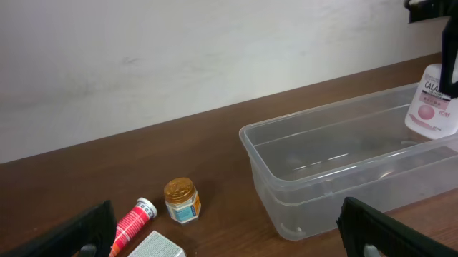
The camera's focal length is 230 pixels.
> If this photo is mirrored horizontally, which side of the red tube will the white bottle located at (431, 118) be on, right or left?
1. right
2. left
2
> Which half of the photo could you skip when looking for the red tube, right or left?
1. left
2. right
2
> With pixel x increasing to the right, is the image centre's x minus the white bottle located at (431, 118)'s x-coordinate negative or positive?
1. positive
2. negative
2
> In a NumPy image array indexed as img[row, col] with row 0 at the top, is the row index of the white bottle located at (431, 118) smaller than that of the red tube?
1. yes
2. no
1
> When a scanner sweeps this picture from top to bottom, does it reach the white bottle located at (431, 118) earlier than the jar?
1. no
2. yes
2
